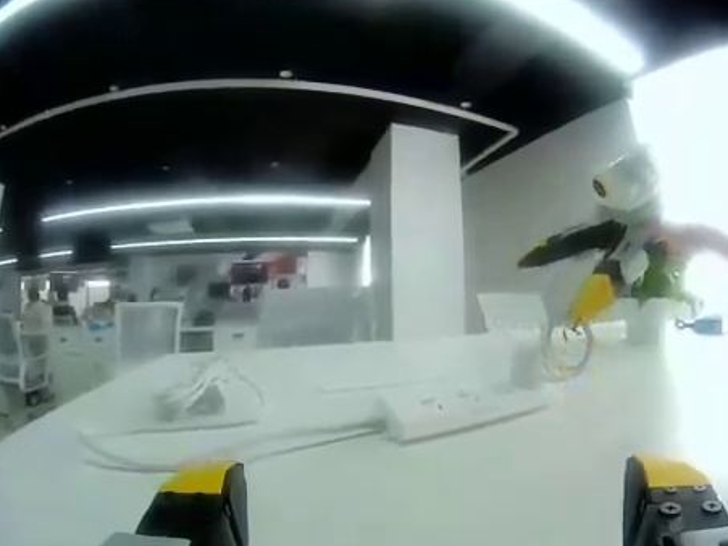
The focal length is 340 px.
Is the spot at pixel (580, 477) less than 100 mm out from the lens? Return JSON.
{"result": false}
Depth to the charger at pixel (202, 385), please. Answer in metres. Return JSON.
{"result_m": 0.398}
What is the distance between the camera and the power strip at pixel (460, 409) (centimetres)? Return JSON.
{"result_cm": 31.3}
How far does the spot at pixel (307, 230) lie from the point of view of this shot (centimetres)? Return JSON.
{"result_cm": 485.2}
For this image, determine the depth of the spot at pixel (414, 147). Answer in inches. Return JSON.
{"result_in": 121.3}
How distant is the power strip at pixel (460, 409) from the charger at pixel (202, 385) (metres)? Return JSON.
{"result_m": 0.324}
